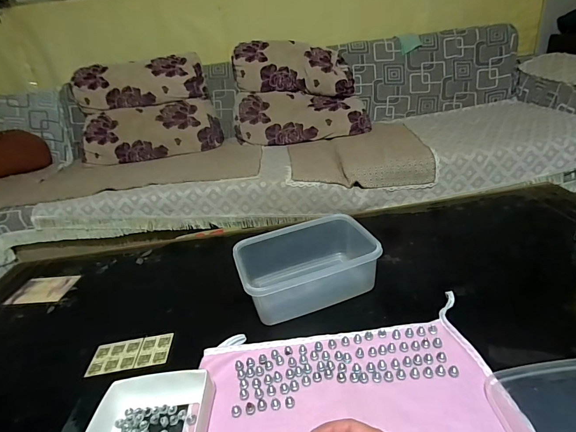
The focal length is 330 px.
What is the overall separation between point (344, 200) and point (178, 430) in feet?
3.257

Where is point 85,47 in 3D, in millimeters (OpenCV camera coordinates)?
(-1072, -899, 1770)

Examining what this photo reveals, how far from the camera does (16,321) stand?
2.139 feet

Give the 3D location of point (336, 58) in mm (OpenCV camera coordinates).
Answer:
(264, -850, 1772)

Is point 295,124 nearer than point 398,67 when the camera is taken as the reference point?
Yes

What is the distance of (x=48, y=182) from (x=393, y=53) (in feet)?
6.243

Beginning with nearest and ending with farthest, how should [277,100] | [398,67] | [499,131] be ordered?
[499,131] < [277,100] < [398,67]

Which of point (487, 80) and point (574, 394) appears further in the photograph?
point (487, 80)

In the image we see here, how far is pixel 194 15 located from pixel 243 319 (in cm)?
174.3

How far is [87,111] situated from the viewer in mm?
1670

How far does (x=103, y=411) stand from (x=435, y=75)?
2.164m

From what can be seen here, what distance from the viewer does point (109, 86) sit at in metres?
1.606

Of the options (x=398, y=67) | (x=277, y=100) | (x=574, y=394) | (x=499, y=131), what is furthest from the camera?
(x=398, y=67)

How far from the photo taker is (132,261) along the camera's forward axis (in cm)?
79.7

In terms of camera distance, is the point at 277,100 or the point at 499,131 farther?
the point at 277,100

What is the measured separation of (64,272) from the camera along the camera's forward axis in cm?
78.9

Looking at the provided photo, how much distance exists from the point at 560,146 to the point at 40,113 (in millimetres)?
2432

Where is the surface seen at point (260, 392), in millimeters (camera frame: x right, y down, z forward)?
(-36, 235, 452)

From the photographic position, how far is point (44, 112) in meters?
1.729

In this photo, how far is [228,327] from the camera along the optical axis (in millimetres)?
569

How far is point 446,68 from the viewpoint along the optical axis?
1.939 metres

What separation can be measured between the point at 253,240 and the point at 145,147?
1.230m

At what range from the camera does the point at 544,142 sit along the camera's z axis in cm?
133.0
